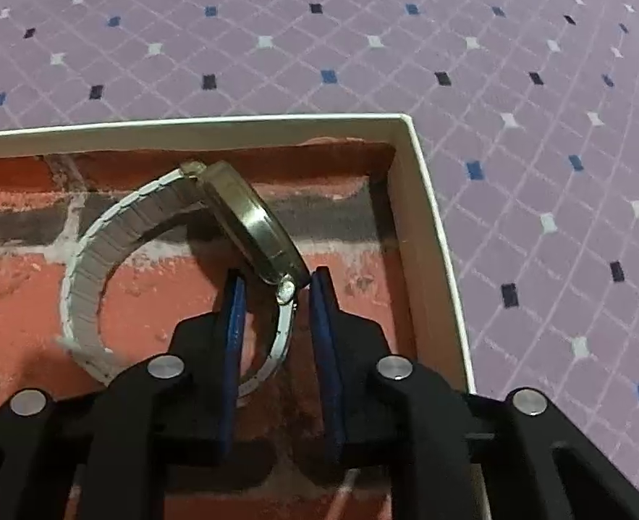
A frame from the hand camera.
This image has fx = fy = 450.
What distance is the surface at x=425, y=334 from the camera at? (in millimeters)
roughly 130 millimeters
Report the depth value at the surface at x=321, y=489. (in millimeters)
roughly 121 millimeters
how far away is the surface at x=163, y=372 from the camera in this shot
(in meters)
roughly 0.076 meters
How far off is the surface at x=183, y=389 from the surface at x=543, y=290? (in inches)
roughly 5.1 inches
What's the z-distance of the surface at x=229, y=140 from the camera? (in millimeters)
roughly 135 millimeters
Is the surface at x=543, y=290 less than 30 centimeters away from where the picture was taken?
yes
